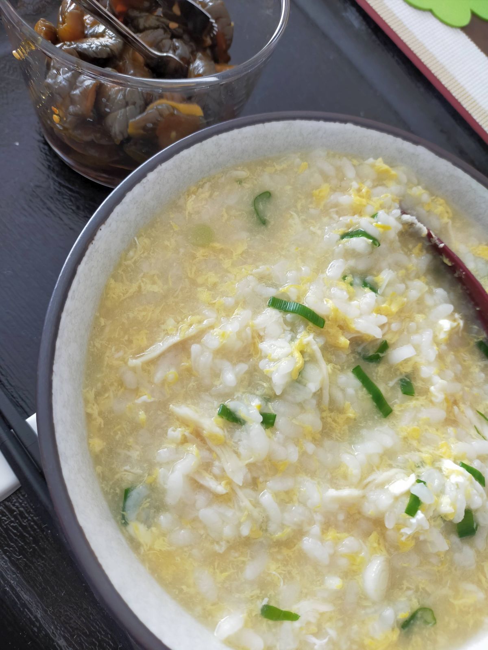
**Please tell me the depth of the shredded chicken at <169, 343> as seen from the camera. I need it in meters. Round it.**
0.26 meters

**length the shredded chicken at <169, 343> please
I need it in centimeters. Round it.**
3 centimeters

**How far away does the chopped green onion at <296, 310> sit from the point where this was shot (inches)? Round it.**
10 inches

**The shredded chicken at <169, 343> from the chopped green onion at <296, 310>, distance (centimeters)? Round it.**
4 centimeters

